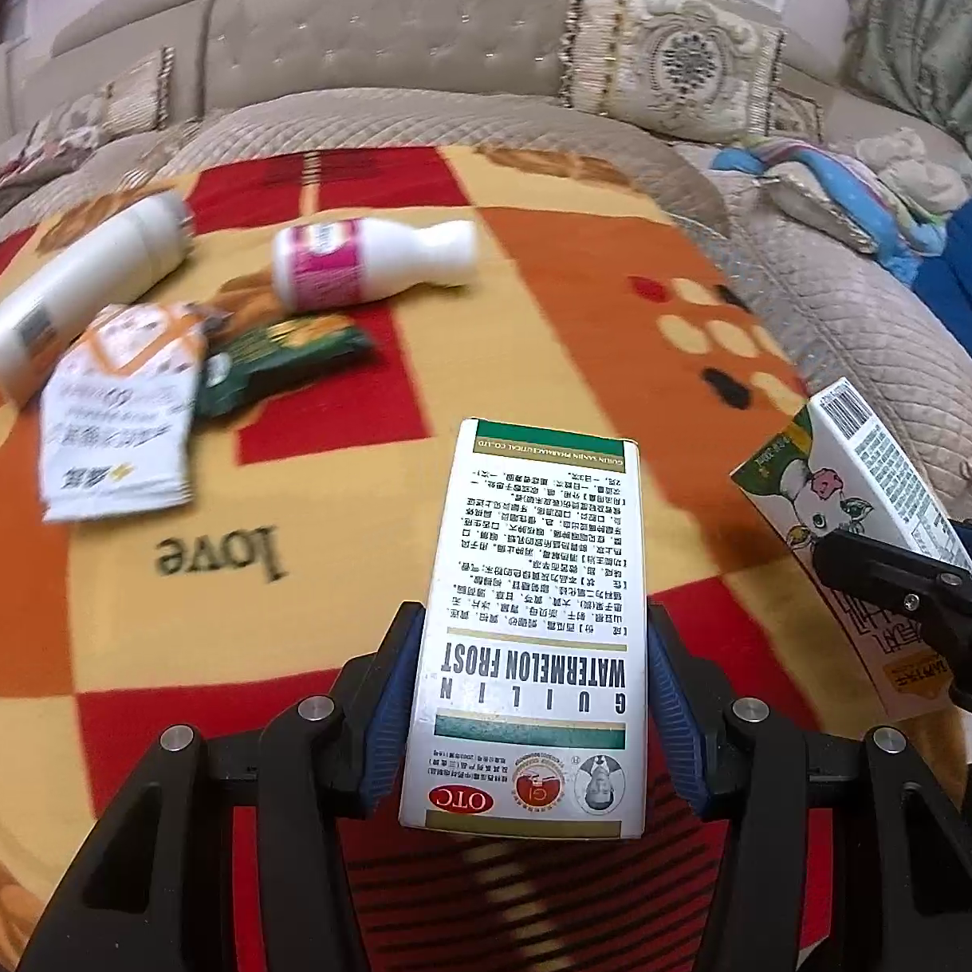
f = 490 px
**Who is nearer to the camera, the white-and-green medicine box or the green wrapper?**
white-and-green medicine box

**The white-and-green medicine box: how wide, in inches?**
1.9

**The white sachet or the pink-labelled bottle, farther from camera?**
pink-labelled bottle

